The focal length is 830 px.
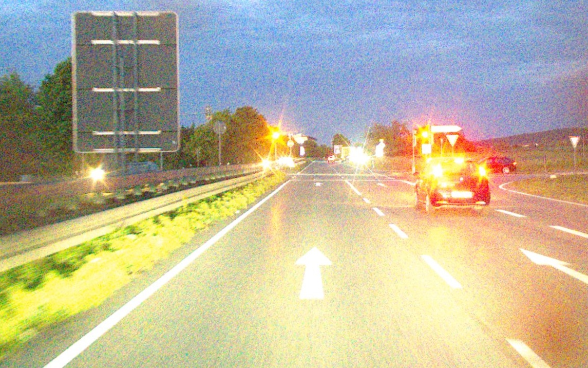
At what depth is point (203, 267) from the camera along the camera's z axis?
11.4 m

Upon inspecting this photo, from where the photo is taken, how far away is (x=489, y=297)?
8.93 meters

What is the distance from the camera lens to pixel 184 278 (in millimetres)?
10319

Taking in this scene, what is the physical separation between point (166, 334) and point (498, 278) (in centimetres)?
478

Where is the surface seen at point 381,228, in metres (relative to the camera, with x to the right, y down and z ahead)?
(1.84, 0.89, 17.44)

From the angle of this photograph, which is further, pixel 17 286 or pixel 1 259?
pixel 1 259

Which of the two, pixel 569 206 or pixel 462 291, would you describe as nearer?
pixel 462 291

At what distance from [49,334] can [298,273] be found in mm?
4292

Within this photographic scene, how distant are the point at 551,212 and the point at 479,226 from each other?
602cm

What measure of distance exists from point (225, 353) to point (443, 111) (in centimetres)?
5346

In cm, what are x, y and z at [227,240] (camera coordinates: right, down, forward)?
(-119, 97, 1495)

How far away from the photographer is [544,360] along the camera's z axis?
6.23 m

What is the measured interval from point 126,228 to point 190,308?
344 cm

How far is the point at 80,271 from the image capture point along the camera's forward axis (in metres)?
9.03

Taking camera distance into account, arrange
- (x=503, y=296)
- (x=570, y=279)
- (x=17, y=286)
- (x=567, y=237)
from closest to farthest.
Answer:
(x=17, y=286) → (x=503, y=296) → (x=570, y=279) → (x=567, y=237)

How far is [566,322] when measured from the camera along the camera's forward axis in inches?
298

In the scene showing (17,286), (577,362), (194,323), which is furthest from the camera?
(194,323)

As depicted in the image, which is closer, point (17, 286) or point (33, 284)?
point (17, 286)

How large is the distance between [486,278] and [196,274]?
367 centimetres

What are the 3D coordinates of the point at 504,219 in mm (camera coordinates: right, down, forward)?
(5204, 829, 20273)

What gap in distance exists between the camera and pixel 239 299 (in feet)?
29.2

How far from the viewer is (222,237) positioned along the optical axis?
15.3 metres

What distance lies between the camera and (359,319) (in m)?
7.78
